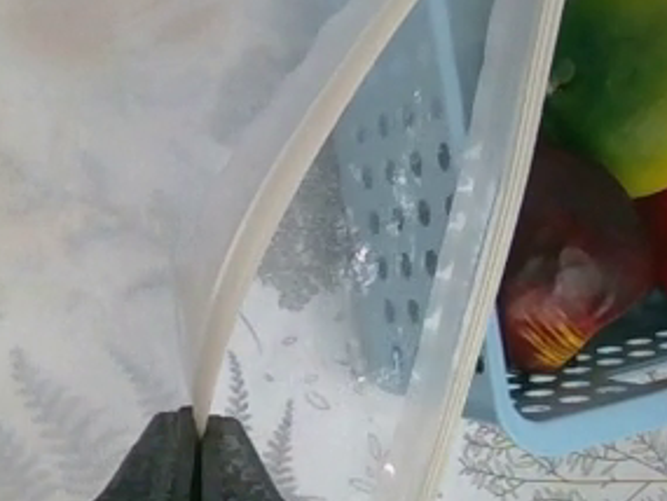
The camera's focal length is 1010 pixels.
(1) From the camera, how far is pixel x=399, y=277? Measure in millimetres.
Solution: 348
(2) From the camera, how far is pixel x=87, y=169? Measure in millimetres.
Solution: 319
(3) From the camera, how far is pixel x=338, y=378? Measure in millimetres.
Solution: 357
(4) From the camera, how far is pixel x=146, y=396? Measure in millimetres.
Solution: 324
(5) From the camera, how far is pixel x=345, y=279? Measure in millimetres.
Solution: 361
